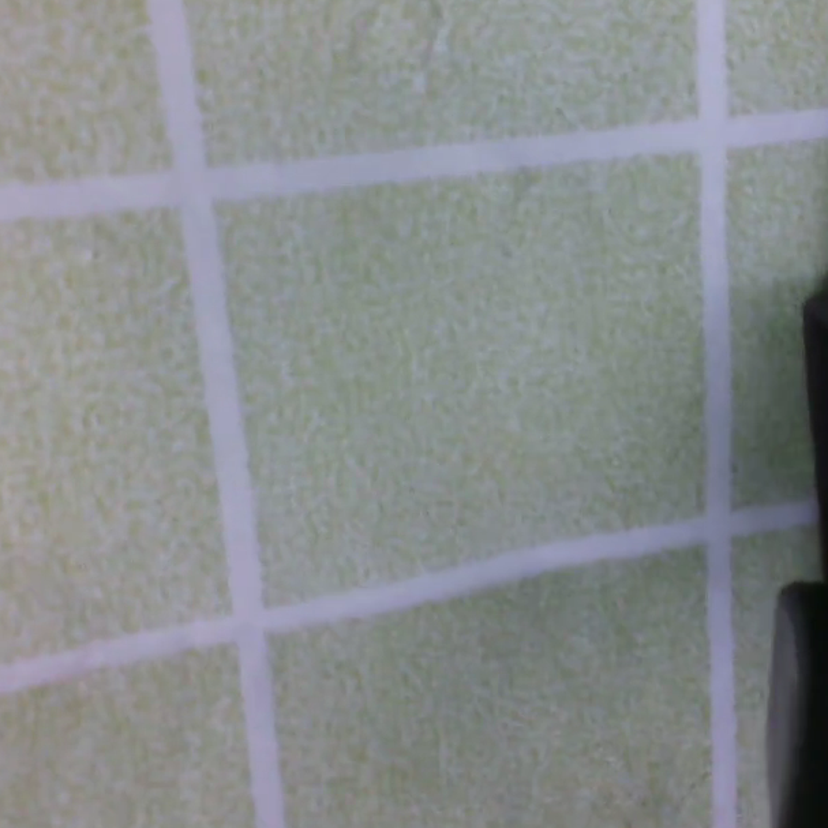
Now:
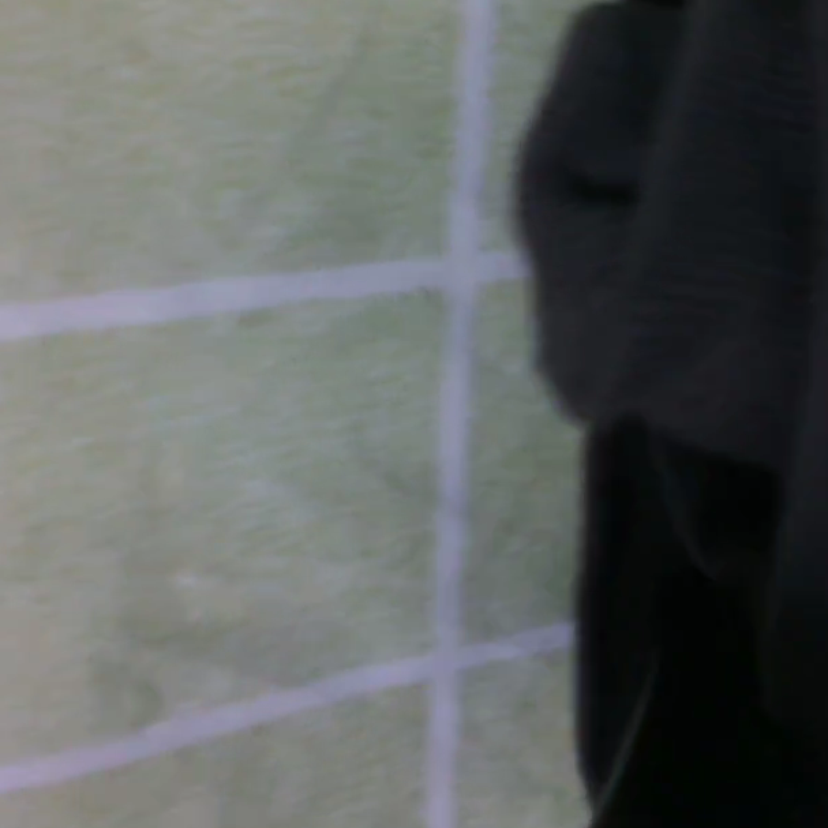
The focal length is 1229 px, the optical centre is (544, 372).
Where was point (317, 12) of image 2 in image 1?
out of view
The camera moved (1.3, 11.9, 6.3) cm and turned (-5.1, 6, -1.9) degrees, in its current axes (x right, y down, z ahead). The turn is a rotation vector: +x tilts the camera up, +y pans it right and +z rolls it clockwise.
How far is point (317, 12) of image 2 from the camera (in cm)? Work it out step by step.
Match in image 1: out of view, so can't triangulate
Depth by eye: about 10.0 cm
